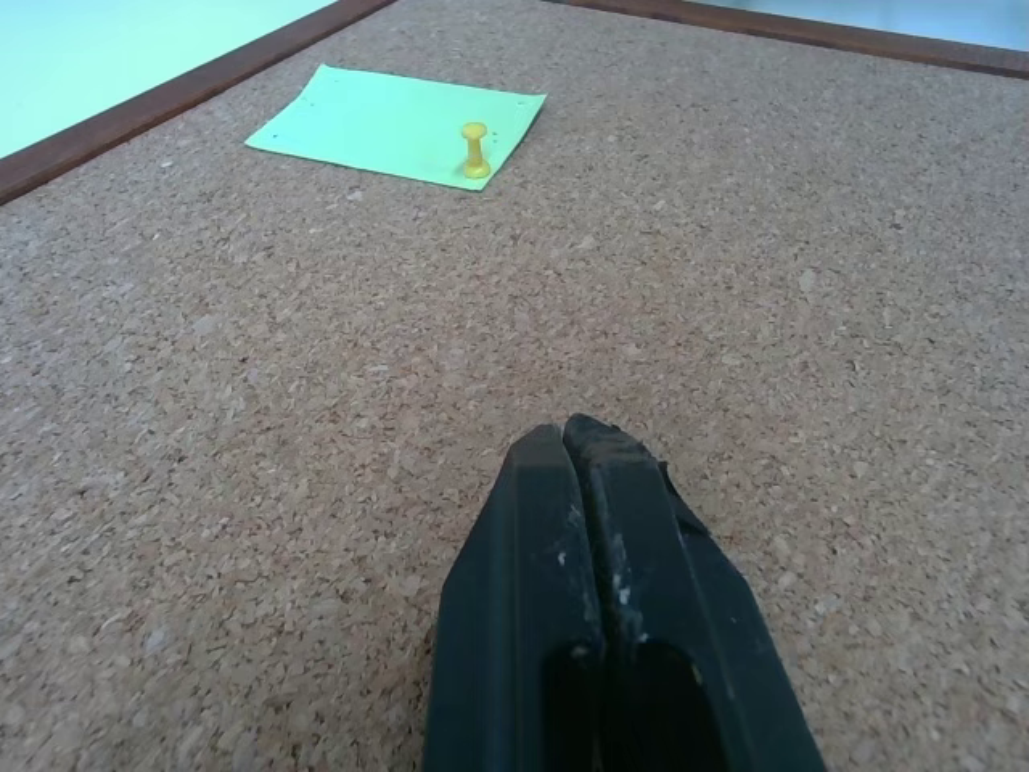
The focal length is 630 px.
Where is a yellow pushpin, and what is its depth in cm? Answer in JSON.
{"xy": [475, 148], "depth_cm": 16.6}
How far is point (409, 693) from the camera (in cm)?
8.3
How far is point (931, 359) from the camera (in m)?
0.123
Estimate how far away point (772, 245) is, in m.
0.148
